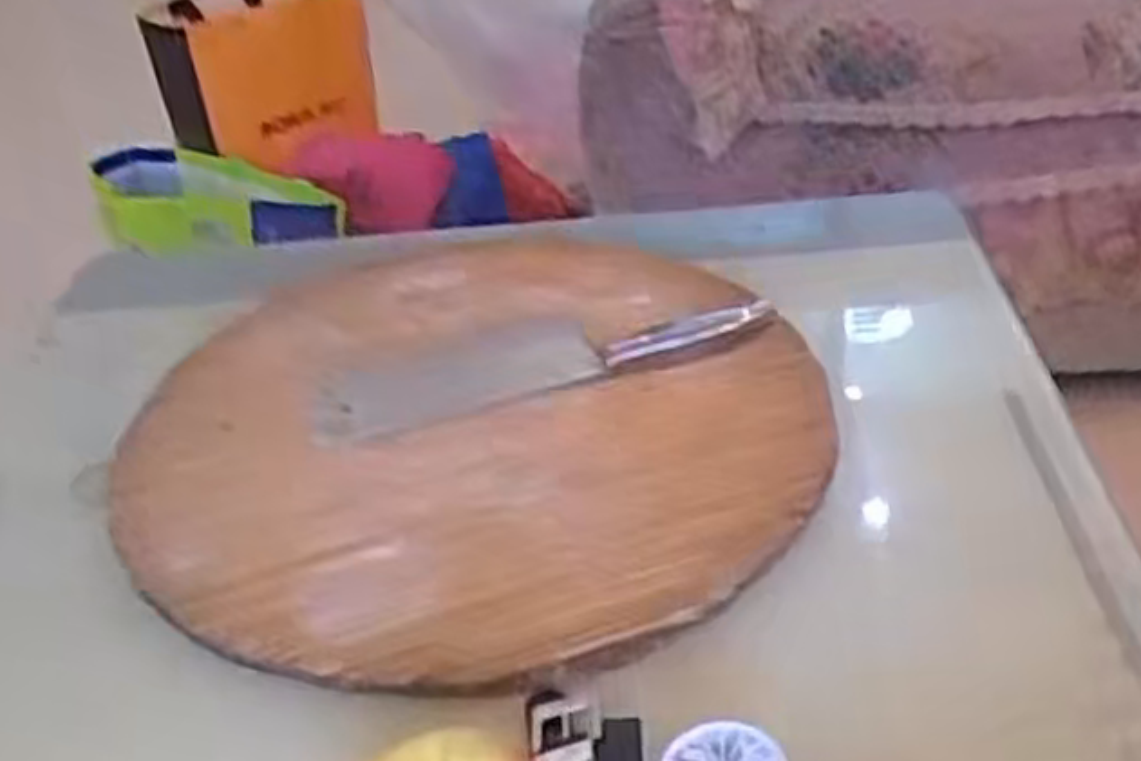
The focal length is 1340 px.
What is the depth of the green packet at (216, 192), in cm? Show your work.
Edge pixels: (95, 197), (339, 199)
True span ≈ 28.5 cm
Span in the image = √((339 - 95)² + (199 - 197)²) = 244 px
Distance from the camera = focal length · true span / span in the image = 1340 · 28.5 / 244 = 156.5 cm
